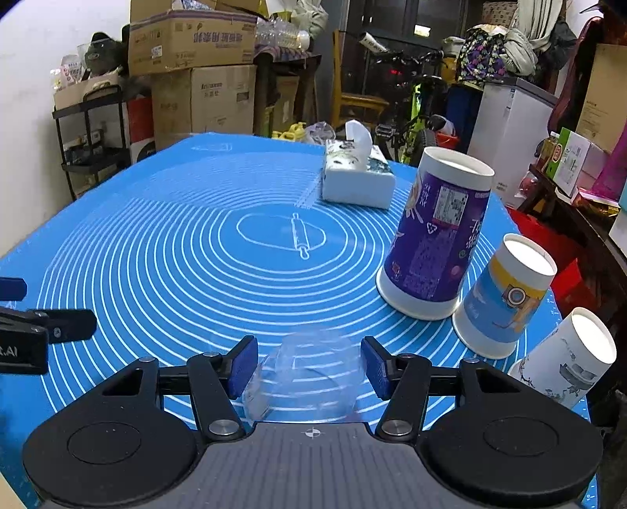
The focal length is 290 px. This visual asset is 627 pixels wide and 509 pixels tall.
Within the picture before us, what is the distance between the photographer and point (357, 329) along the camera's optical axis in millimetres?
219

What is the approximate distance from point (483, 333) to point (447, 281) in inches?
2.02

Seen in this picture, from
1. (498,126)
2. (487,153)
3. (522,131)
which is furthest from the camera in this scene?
(487,153)

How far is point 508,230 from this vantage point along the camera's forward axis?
384 mm

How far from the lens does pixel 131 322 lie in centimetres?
19.7

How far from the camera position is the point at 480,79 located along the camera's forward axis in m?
1.326

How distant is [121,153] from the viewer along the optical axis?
0.918 meters

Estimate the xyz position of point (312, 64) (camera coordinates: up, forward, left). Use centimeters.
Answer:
(133.5, 150.0, 0.4)

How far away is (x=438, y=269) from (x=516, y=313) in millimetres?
70

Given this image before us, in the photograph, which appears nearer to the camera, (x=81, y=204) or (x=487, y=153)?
(x=81, y=204)

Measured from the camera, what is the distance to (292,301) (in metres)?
0.235

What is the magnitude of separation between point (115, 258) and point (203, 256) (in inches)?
3.90

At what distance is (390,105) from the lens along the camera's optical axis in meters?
1.492

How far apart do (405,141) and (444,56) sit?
2.106ft

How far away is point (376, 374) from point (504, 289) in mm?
134

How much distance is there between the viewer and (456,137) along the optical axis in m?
1.764

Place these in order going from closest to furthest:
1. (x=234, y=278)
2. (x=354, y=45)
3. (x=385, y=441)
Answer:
(x=385, y=441) < (x=234, y=278) < (x=354, y=45)

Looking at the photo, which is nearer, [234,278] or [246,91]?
[234,278]

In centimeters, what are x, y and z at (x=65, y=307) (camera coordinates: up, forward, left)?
(-2.9, 19.3, 22.4)

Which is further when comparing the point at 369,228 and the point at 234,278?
the point at 369,228

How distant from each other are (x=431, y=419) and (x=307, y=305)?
128mm

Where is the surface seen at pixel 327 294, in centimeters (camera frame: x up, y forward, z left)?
(-1.6, 24.4, -1.1)

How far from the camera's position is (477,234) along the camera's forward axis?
0.192 meters
